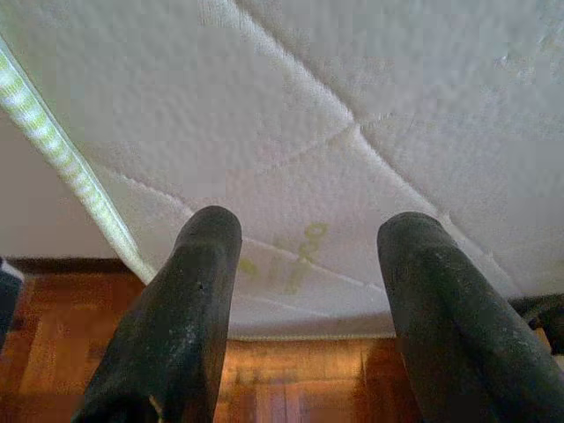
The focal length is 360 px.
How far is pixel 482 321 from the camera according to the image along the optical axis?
0.195 feet

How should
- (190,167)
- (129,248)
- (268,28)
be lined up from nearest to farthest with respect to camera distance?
(268,28) < (190,167) < (129,248)

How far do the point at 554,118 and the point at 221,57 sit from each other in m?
0.130

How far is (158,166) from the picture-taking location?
0.162m

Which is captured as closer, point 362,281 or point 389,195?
point 389,195

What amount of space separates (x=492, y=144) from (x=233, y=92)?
11.2cm

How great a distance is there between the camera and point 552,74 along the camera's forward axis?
0.119 metres

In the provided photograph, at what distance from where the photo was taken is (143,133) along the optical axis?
0.470 feet

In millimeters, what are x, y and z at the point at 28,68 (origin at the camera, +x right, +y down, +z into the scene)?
(-82, -47, 115)

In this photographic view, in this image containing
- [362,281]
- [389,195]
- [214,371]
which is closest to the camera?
[214,371]

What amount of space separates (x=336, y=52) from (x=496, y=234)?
0.202 m

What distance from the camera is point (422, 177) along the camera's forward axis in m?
0.174

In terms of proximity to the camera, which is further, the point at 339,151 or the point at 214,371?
the point at 339,151

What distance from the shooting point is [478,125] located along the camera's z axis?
141 millimetres

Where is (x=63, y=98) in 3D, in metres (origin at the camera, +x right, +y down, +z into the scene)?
(-0.078, -0.041, 0.126)

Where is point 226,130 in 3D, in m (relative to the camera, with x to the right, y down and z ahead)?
(-0.022, -0.032, 0.142)

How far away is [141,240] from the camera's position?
0.233m

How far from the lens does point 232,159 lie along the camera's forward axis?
0.159 meters

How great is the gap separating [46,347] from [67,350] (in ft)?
0.122

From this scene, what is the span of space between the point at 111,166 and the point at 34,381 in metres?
0.641

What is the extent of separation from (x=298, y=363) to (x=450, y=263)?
64.3cm

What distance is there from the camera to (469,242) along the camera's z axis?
0.258 meters

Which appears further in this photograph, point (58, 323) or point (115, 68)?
point (58, 323)
